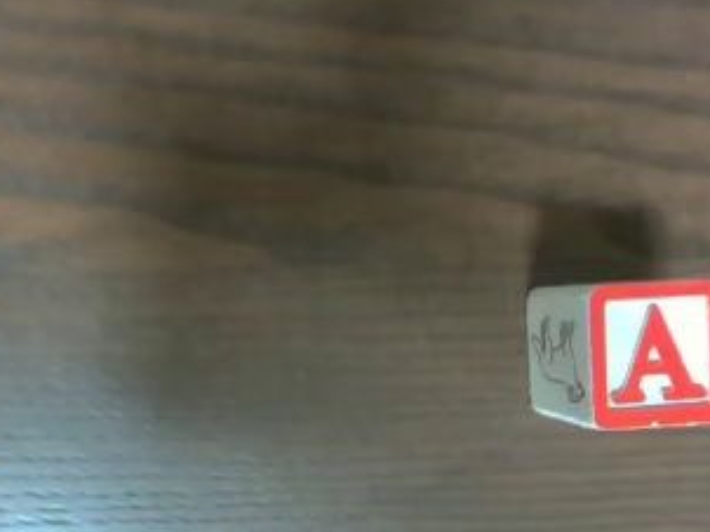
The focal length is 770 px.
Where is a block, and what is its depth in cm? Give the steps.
Pixel: (624, 337)
Endpoints: (625, 284), (630, 430)
Size in the image = sqrt((630 - 625)^2 + (430 - 284)^2) = 146 px
Real size ≈ 3.0 cm
Depth = focal length * real size / size in the image = 770 * 3.0 / 146 = 15.8 cm
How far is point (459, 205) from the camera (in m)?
0.182
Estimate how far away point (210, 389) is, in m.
0.180
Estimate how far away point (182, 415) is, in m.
0.180
